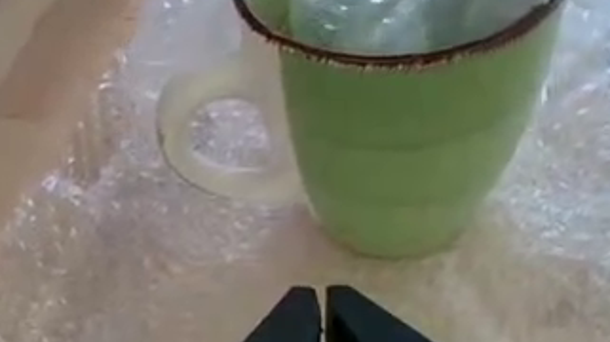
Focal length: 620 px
tool tip to the green mug located at <411, 114>, in tool frame
right: 3.1 centimetres / up: 2.5 centimetres / forward: 5.5 centimetres
